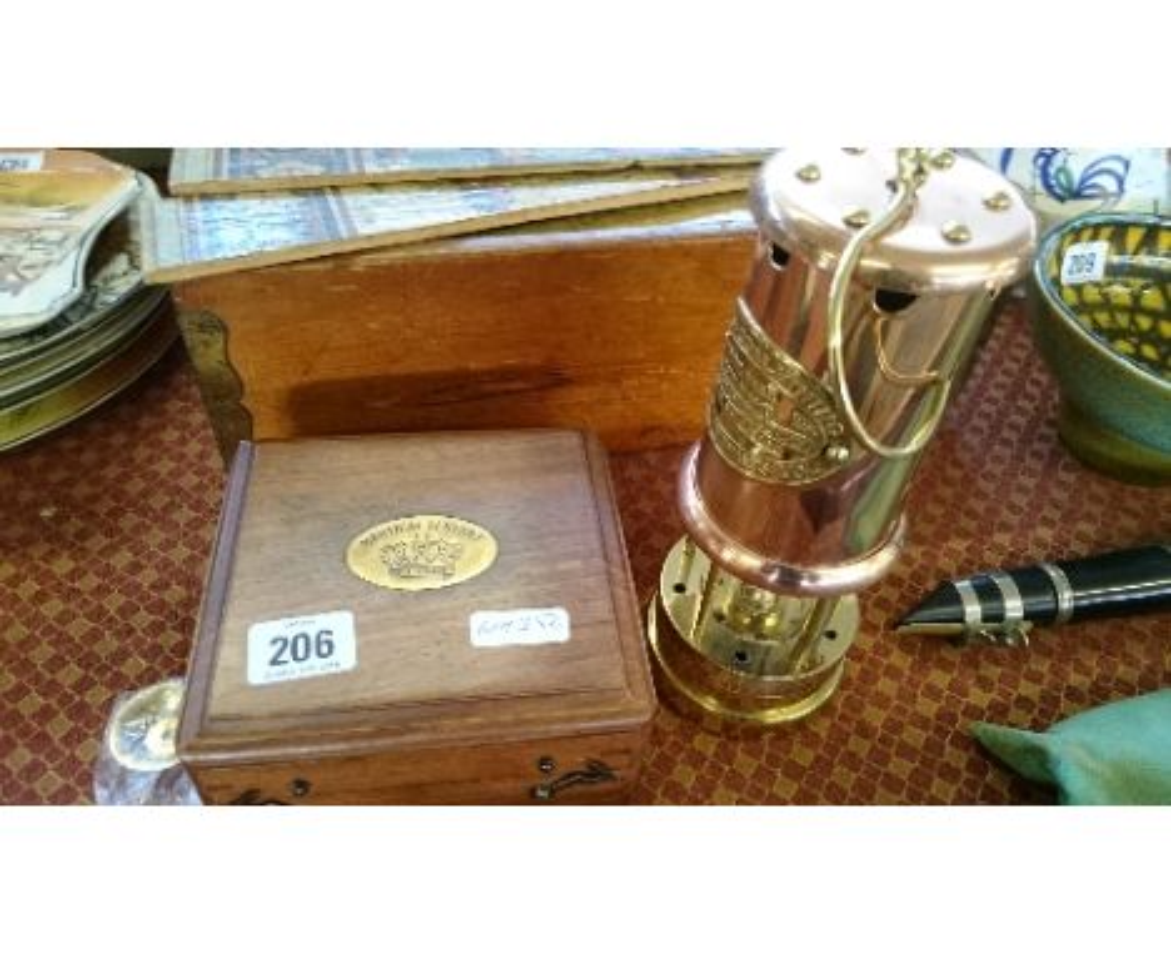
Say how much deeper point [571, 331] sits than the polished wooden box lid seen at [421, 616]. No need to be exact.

about 0.09 m

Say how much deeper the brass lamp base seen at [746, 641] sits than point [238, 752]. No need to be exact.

about 0.08 m

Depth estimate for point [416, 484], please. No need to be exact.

about 0.54 m

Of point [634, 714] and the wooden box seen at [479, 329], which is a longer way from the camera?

the wooden box seen at [479, 329]

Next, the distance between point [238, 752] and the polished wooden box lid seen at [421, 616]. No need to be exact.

about 0.08 m

